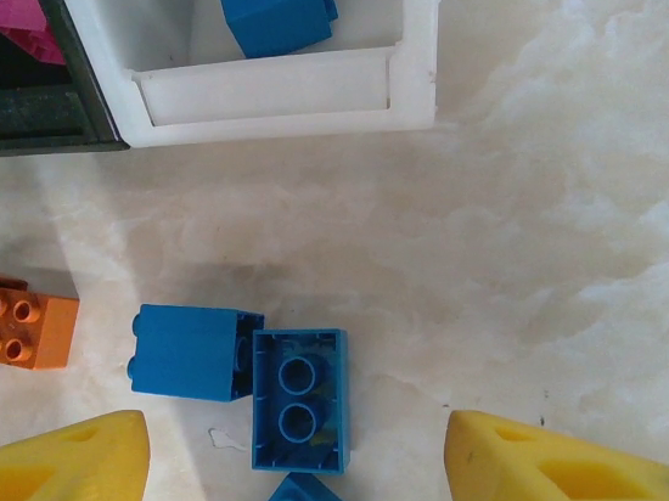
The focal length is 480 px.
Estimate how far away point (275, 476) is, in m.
0.184
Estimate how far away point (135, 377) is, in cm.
17.2
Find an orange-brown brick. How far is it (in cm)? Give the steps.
Location: (28, 325)
Edges: (18, 366), (33, 294)
Apparent span = √((33 − 18)² + (366 − 294)²) = 74 px
Real span ≈ 3.1 cm
Depth = focal length × real span / apparent span = 480 × 3.1 / 74 = 20.1 cm
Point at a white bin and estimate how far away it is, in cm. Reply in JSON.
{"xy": [179, 84], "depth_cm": 17.4}
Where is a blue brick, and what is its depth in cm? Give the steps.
Location: (192, 352)
Edges: (136, 345), (252, 358)
Apparent span = √((252 − 136)² + (358 − 345)²) = 117 px
Real span ≈ 4.2 cm
Depth = focal length × real span / apparent span = 480 × 4.2 / 117 = 17.2 cm
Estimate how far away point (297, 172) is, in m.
0.205
